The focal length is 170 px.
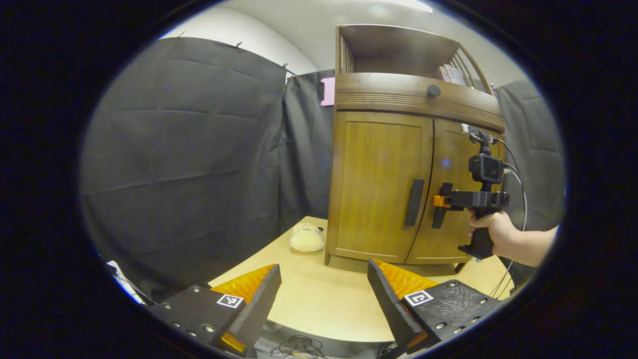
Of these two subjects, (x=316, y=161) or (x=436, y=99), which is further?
(x=316, y=161)

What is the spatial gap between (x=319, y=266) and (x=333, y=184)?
37.6cm

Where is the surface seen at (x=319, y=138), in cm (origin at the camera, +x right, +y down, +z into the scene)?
(0.0, -37.2, 127.3)

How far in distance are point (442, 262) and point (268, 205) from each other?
3.931 feet

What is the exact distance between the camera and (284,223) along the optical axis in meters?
1.44

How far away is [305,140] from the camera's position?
130.0cm

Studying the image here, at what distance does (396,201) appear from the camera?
0.39 metres

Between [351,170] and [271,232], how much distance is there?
3.623ft

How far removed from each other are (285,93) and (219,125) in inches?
29.62

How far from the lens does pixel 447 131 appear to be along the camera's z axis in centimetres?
30.8

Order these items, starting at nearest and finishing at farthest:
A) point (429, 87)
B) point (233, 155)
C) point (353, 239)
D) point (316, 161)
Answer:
point (429, 87)
point (353, 239)
point (233, 155)
point (316, 161)

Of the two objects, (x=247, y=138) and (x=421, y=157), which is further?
(x=247, y=138)

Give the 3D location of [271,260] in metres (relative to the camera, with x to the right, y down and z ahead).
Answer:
(-0.186, 0.363, 0.556)

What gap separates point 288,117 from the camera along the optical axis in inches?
51.77

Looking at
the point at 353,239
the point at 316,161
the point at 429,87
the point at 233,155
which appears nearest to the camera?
the point at 429,87

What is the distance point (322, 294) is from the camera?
0.40 m

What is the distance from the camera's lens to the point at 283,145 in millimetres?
1323

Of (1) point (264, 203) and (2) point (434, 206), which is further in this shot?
(1) point (264, 203)

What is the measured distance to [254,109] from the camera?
1017mm

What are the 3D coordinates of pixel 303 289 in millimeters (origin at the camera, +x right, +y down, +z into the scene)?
(-49, 406, 417)

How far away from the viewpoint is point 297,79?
1.32m

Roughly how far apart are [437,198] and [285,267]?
0.57 meters

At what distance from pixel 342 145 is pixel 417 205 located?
0.26m
